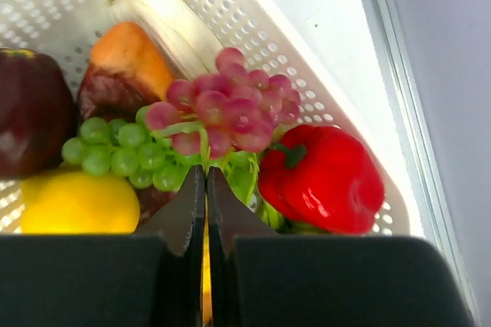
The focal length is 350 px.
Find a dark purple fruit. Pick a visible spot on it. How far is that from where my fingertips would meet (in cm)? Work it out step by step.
Where the fingertips would meet: pixel (205, 175), depth: about 14.9 cm
Dark purple fruit: pixel (12, 113), depth: about 20.8 cm
Ahead = object depth - fingertip depth = 20.8 - 14.9 = 5.9 cm
Right of the fingertips: about -11.7 cm
Down from the fingertips: about -2.9 cm
Total distance = sqrt(ahead^2 + right^2 + down^2) = sqrt(5.9^2 + (-11.7)^2 + (-2.9)^2) = 13.4 cm
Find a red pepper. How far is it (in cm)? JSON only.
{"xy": [321, 175], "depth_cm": 22.9}
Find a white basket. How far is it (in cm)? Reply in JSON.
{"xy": [275, 31], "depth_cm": 24.2}
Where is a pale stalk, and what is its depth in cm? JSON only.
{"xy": [167, 15], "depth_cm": 25.3}
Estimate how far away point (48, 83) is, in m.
0.224
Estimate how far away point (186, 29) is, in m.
0.259
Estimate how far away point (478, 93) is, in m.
0.346
